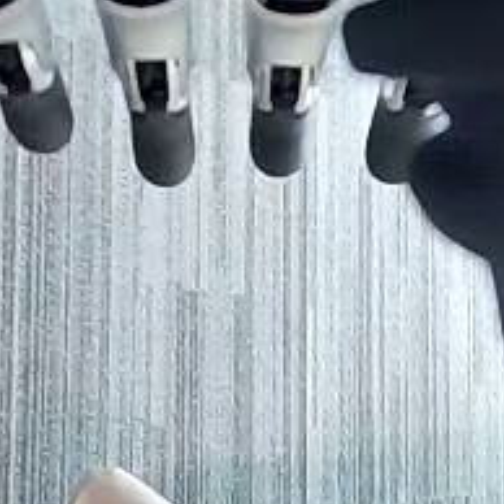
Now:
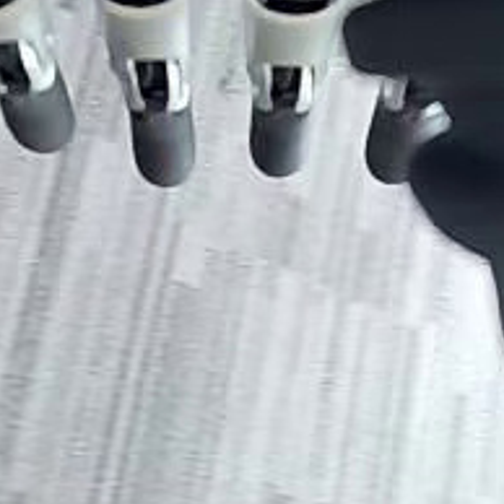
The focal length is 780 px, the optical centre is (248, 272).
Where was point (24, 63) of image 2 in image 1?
on the gripper
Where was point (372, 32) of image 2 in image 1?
on the gripper
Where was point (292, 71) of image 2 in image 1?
on the gripper
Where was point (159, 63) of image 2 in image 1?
on the gripper
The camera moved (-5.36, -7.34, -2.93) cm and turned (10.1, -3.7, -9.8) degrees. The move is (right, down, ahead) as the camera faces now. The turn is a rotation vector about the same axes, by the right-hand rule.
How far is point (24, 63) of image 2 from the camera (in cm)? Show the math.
Match in image 1: it moves with the camera, so can't triangulate
Depth: about 14.9 cm
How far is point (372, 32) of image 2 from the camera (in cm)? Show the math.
Match in image 1: it moves with the camera, so can't triangulate
Depth: about 6.1 cm
